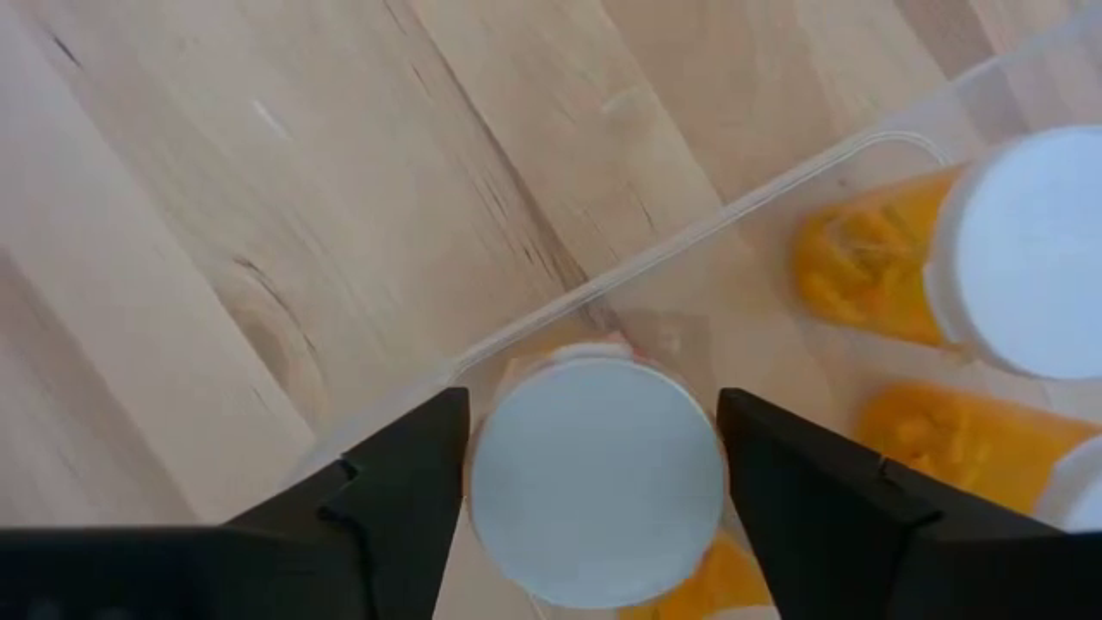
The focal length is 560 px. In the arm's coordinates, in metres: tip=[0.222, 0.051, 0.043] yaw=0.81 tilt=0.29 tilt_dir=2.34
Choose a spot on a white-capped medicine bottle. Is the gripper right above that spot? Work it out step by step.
White-capped medicine bottle: at (596, 477)
Where the gripper would land: (600, 407)
Error right in the picture ≈ -0.004 m
Error up in the picture ≈ -0.003 m
Picture right, in the arm's axes = (cos(yaw), sin(yaw)) = (cos(0.81), sin(0.81)) = (0.689, 0.724)
Picture up, in the arm's axes = (-sin(yaw), cos(yaw)) = (-0.724, 0.689)
Move = error right · picture right + error up · picture up = -0.004 · (0.689, 0.724) + (-0.003) · (-0.724, 0.689) = (-0.001, -0.005) m
Target = tip + move = (0.222, 0.051) + (-0.001, -0.005) = (0.221, 0.046) m
Distance to move = √((-0.001)² + (-0.005)²) = 0.005 m
Lined up (within 0.02 m)? 0.005 < 0.02, so yes
